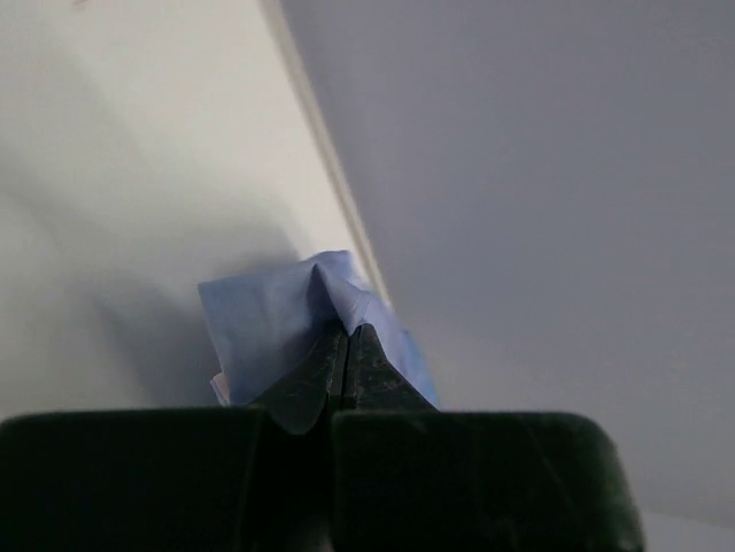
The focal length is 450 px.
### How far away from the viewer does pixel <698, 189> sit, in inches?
13.7 inches.

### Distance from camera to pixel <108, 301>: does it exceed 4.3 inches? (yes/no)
Yes.

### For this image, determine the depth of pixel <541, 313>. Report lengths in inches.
20.4 inches.

